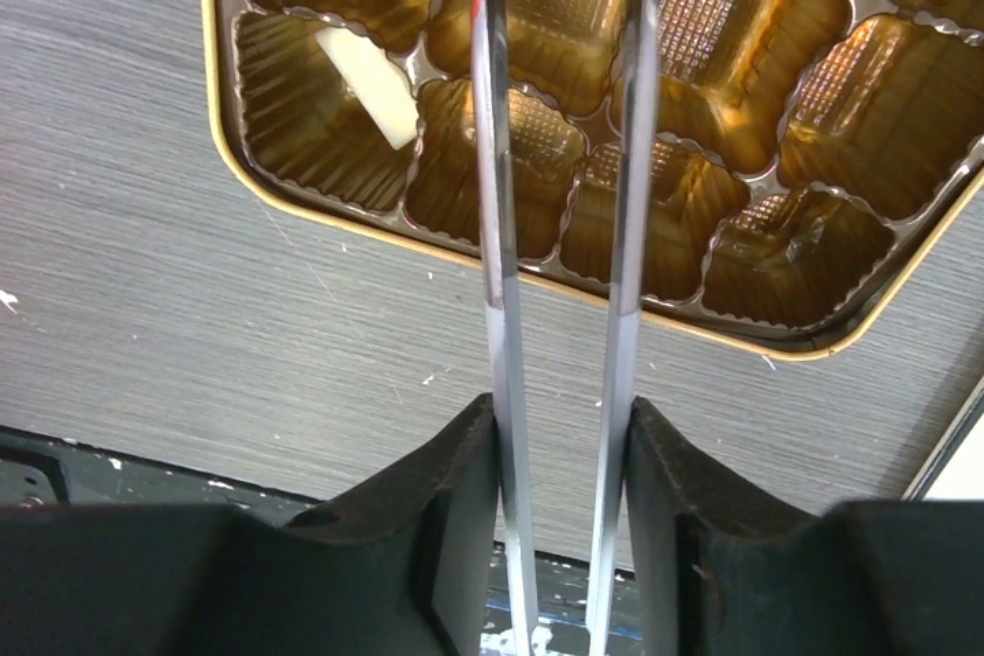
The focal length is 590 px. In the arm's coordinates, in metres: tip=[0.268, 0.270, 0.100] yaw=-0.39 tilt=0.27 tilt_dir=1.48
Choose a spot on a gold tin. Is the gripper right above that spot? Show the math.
Gold tin: at (850, 108)
Spot straight below the gripper: (583, 247)
Offset right in the image ≈ 0.076 m
Offset up in the image ≈ 0.058 m
Image right, in the arm's axes = (cos(yaw), sin(yaw)) = (cos(-0.39), sin(-0.39)) = (0.925, -0.380)
Image up, in the arm's axes = (-sin(yaw), cos(yaw)) = (0.380, 0.925)
Move = offset right · image right + offset up · image up = 0.076 · (0.925, -0.380) + 0.058 · (0.380, 0.925) = (0.092, 0.025) m
Goal = tip + move = (0.268, 0.270) + (0.092, 0.025) = (0.360, 0.295) m
Length of the move = √(0.092² + 0.025²) = 0.095 m
Lined up (within 0.02 m)? 0.095 ≥ 0.02, so no
